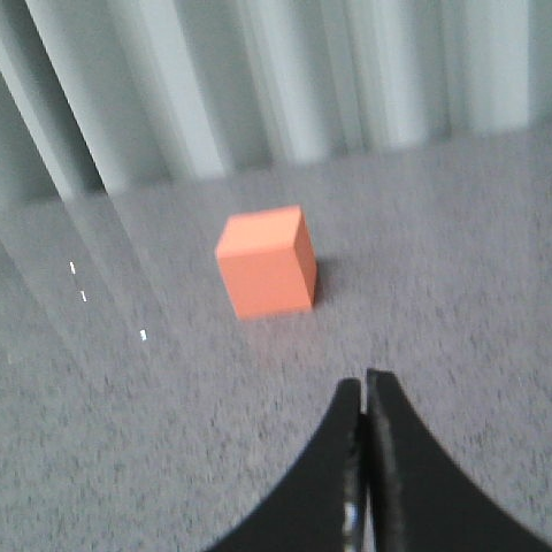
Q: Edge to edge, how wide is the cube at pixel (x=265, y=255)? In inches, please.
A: 3.1
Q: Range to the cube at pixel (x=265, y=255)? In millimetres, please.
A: 414
